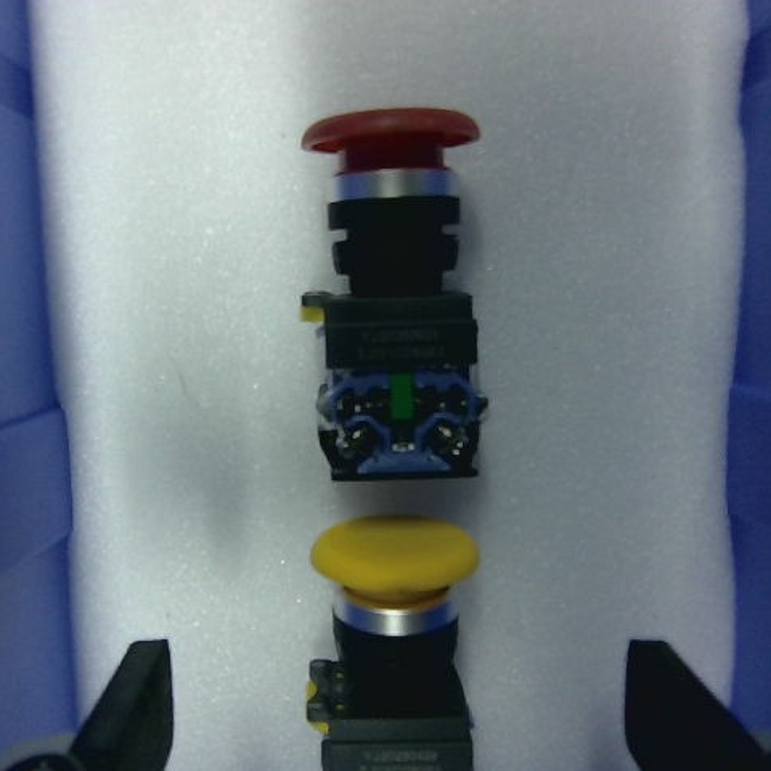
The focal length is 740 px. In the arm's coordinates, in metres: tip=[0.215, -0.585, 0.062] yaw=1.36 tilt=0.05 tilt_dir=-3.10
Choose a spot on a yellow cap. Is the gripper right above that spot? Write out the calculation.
Yellow cap: pixel (399, 558)
Where the gripper would land: (405, 650)
Error right in the picture ≈ -0.001 m
Error up in the picture ≈ 0.020 m
Picture right, in the arm's axes = (cos(yaw), sin(yaw)) = (cos(1.36), sin(1.36)) = (0.209, 0.978)
Picture up, in the arm's axes = (-sin(yaw), cos(yaw)) = (-0.978, 0.209)
Move = error right × picture right + error up × picture up = -0.001 × (0.209, 0.978) + 0.020 × (-0.978, 0.209) = (-0.020, 0.003) m
Goal = tip + move = (0.215, -0.585) + (-0.020, 0.003) = (0.195, -0.582) m
Length of the move = √((-0.020)² + 0.003²) = 0.02022 m
Lined up (within 0.02 m)? 0.02022 ≥ 0.02, so no
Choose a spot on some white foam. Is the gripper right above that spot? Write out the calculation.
White foam: pixel (188, 240)
Where the gripper would land: (405, 650)
Error right in the picture ≈ -0.052 m
Error up in the picture ≈ 0.093 m
Picture right, in the arm's axes = (cos(yaw), sin(yaw)) = (cos(1.36), sin(1.36)) = (0.209, 0.978)
Picture up, in the arm's axes = (-sin(yaw), cos(yaw)) = (-0.978, 0.209)
Move = error right × picture right + error up × picture up = -0.052 × (0.209, 0.978) + 0.093 × (-0.978, 0.209) = (-0.102, -0.031) m
Goal = tip + move = (0.215, -0.585) + (-0.102, -0.031) = (0.113, -0.616) m
Length of the move = √((-0.102)² + (-0.031)²) = 0.107 m
Lined up (within 0.02 m)? 0.107 ≥ 0.02, so no
